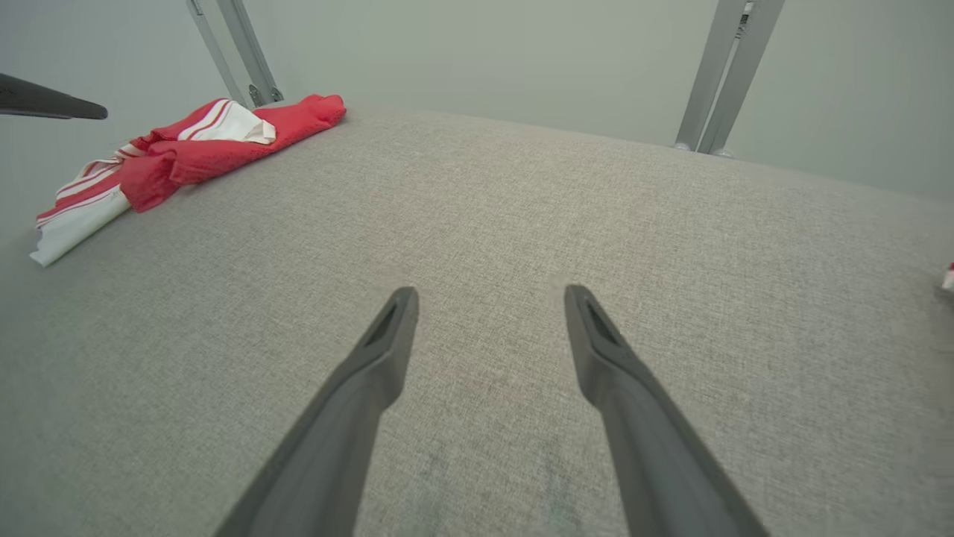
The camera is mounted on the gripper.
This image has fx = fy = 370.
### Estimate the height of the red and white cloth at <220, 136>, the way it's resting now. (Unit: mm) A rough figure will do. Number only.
35

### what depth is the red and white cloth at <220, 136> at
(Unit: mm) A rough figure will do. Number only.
388

